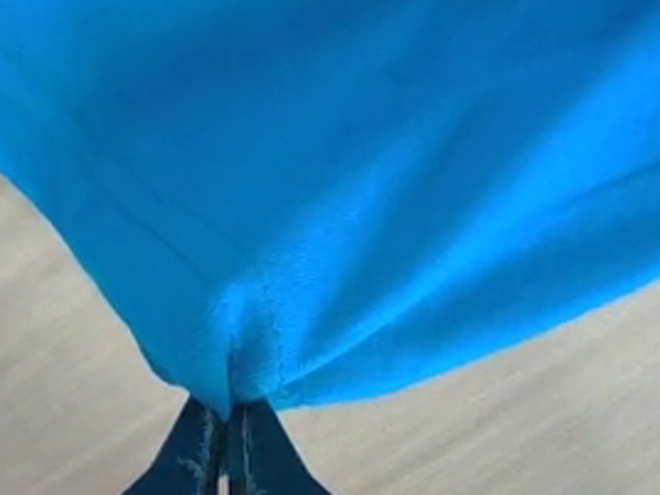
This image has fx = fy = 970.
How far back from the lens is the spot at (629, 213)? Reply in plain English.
Its depth is about 23.5 cm.
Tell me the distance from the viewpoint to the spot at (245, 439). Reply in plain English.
It's about 11.9 cm away.
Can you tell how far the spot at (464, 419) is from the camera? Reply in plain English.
I'd estimate 29.1 cm.
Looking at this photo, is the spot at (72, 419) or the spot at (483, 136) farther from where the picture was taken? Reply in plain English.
The spot at (72, 419).
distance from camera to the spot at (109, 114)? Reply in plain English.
I'd say 20.4 cm.
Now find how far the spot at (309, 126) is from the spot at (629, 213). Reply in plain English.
I'd say 8.2 cm.
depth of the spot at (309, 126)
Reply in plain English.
The depth is 20.5 cm.
